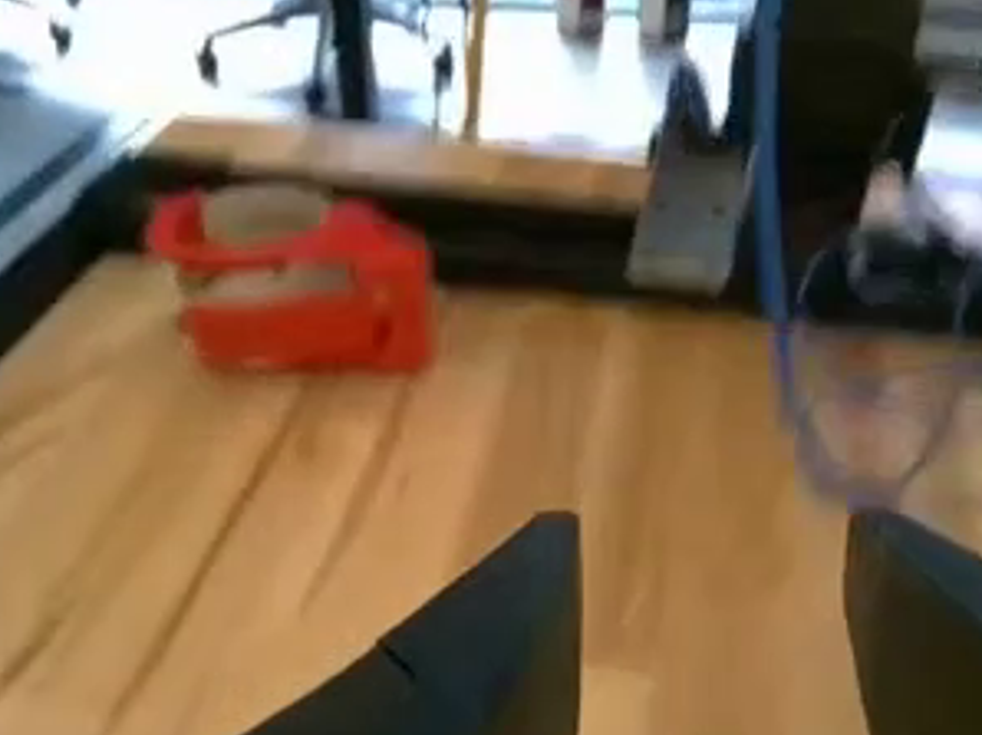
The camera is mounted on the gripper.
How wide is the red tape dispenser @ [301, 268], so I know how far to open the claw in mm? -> 107
